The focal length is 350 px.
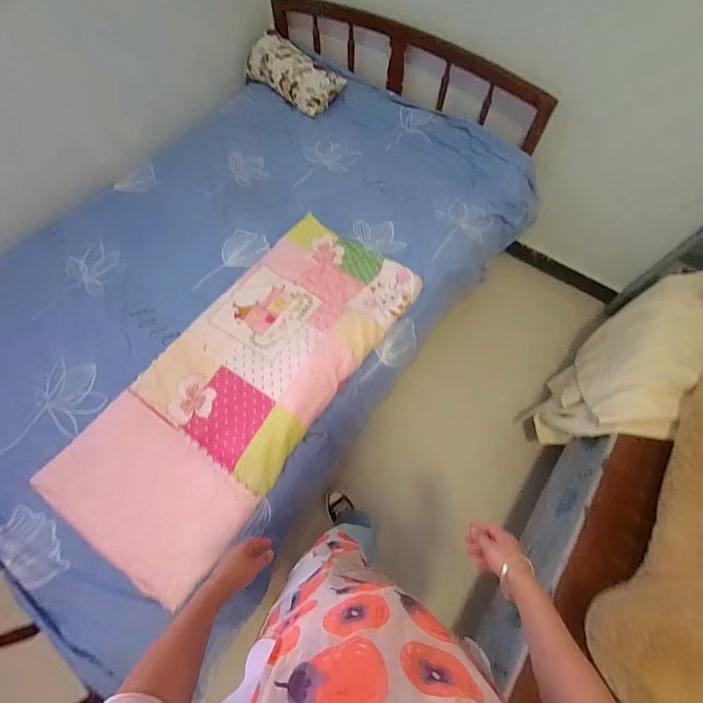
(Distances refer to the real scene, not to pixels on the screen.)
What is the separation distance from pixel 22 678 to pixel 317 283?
102.0cm

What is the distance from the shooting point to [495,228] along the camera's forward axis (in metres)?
1.26

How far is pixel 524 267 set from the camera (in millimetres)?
1651

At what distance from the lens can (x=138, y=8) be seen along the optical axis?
4.211ft

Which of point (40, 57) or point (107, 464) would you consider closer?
point (107, 464)

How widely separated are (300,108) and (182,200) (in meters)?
0.64

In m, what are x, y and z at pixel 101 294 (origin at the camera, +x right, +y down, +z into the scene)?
(-0.785, -0.178, 1.101)

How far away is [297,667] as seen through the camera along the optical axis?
252 mm

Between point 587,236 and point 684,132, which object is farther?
point 587,236

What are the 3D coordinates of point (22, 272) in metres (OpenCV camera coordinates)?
(-1.069, -0.257, 1.139)

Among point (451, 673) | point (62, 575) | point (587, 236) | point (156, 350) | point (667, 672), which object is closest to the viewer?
point (451, 673)

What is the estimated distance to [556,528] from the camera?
927 mm

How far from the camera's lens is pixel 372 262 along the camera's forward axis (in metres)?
1.13

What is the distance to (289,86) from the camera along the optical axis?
146.4 cm

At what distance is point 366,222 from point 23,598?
51.93 inches

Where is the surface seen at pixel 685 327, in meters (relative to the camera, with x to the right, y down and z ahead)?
(0.975, -0.070, 1.025)

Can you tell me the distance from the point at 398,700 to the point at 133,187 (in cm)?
165.8

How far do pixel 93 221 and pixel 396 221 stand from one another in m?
1.06

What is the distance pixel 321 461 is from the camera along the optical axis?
3.105 feet

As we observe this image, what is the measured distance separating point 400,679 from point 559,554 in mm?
823

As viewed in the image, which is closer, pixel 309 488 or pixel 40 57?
pixel 309 488

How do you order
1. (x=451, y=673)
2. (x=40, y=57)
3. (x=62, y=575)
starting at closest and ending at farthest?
(x=451, y=673), (x=62, y=575), (x=40, y=57)

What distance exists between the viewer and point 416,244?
1.16 m
